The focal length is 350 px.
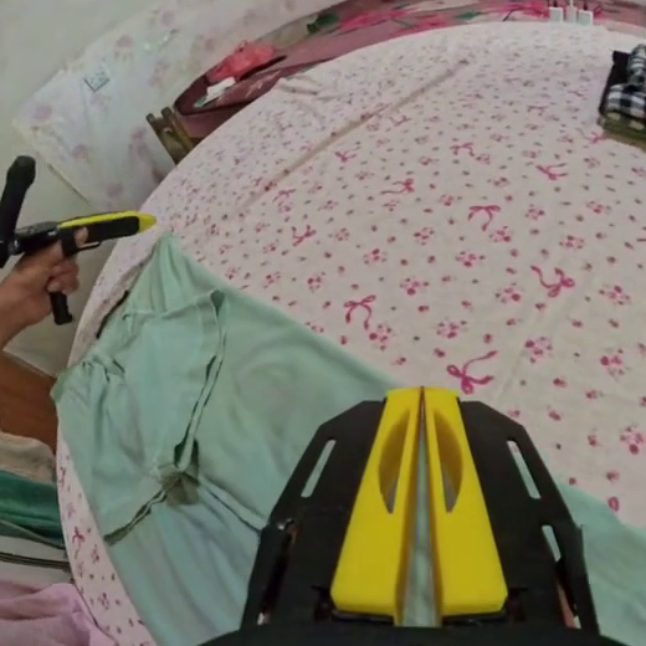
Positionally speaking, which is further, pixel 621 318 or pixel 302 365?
pixel 302 365

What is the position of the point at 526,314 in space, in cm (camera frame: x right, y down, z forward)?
(12.7, -0.9, 19.6)

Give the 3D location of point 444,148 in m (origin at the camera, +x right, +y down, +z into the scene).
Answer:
(0.116, -0.188, 0.335)

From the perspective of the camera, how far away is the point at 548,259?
0.695 ft

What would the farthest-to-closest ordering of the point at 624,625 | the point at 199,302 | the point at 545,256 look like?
1. the point at 199,302
2. the point at 545,256
3. the point at 624,625

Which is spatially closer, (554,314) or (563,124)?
(554,314)

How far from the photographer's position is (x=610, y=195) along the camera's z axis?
0.22 m

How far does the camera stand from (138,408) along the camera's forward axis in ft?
0.95

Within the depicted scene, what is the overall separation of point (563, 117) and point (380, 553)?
1.484 feet

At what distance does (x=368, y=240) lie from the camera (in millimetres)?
294

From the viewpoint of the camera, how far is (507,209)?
0.25 m

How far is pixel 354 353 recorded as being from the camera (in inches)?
9.32

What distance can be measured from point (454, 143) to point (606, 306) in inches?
9.62

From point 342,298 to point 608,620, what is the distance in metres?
0.27

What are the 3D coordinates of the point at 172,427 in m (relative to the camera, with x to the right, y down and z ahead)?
(-0.123, 0.077, 0.262)

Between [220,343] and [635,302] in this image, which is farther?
[220,343]

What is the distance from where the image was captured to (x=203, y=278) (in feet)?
1.22

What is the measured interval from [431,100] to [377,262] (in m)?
0.31

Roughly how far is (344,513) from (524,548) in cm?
4.0

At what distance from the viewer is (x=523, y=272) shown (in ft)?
0.70

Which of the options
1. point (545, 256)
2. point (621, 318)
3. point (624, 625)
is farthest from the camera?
point (545, 256)

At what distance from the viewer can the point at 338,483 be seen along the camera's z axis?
78 millimetres

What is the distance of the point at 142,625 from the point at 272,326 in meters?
0.27
